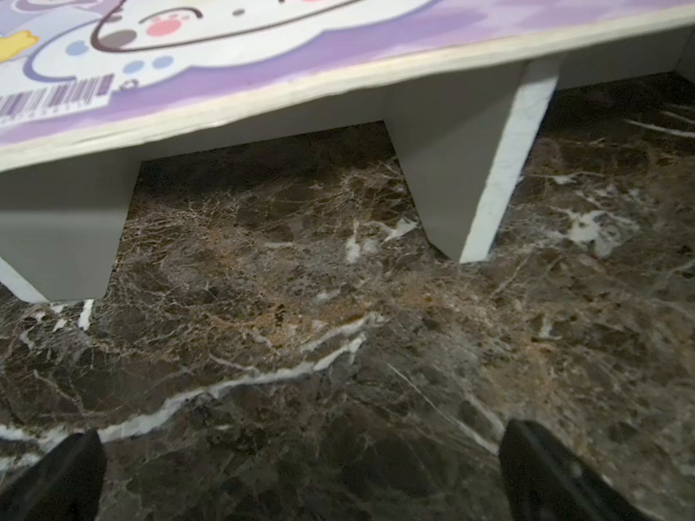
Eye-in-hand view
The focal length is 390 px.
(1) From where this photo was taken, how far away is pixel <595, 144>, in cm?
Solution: Its depth is about 25.1 cm.
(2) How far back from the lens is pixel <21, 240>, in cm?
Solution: Depth: 14.1 cm.
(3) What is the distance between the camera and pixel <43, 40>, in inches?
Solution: Looks like 4.2 in.
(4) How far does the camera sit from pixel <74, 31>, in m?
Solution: It's about 0.108 m away.
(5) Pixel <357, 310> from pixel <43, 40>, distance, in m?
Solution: Just about 0.158 m.
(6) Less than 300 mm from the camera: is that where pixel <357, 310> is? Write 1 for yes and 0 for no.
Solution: 1
